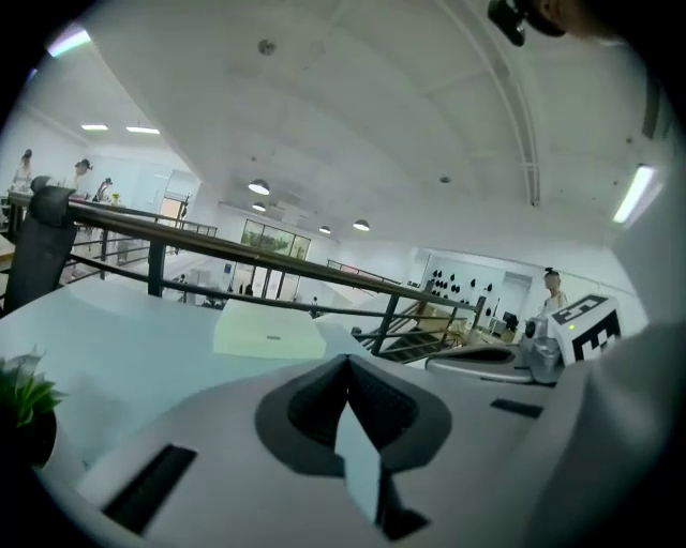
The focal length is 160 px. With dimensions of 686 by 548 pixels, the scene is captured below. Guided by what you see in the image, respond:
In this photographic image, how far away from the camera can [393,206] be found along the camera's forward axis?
16.635 ft

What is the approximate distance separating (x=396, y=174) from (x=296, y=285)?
22.504ft

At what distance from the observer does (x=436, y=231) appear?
3894 millimetres

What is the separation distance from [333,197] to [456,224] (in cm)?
412.6

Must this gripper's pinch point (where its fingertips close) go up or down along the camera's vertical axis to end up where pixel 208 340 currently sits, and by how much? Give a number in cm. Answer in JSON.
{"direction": "down", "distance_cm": 13.6}

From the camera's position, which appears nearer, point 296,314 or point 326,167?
point 296,314

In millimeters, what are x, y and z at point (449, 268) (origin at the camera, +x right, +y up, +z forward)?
(3749, 247, 5119)

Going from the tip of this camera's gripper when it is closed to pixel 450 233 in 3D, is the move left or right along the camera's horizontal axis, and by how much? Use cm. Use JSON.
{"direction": "right", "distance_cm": 269.7}

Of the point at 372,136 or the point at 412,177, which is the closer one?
the point at 372,136

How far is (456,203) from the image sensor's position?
11.586ft

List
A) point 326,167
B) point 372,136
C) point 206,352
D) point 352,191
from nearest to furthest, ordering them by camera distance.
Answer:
1. point 206,352
2. point 372,136
3. point 326,167
4. point 352,191

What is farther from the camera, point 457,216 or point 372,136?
point 457,216

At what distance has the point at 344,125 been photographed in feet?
8.084

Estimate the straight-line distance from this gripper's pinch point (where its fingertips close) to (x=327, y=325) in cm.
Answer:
69.9

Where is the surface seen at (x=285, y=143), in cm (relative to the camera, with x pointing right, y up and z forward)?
(-144.4, 329.3, 326.7)

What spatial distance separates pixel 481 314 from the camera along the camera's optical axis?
3978 millimetres

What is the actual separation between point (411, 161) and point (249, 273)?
759.5 cm

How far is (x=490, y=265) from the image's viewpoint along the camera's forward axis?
4018mm

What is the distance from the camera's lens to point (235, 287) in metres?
6.669

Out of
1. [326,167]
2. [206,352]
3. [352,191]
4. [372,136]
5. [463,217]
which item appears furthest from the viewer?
[352,191]

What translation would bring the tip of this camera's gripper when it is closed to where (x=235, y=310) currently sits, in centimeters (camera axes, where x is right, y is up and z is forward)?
(-36.1, -6.4, 35.6)

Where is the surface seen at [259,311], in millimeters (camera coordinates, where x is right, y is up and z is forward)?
(-296, -131, 529)

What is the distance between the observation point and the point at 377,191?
14.816 ft

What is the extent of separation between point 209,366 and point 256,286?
801.7 cm

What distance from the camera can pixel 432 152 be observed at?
2439 mm

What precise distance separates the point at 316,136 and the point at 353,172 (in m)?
1.404

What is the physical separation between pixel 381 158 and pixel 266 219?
5.322 m
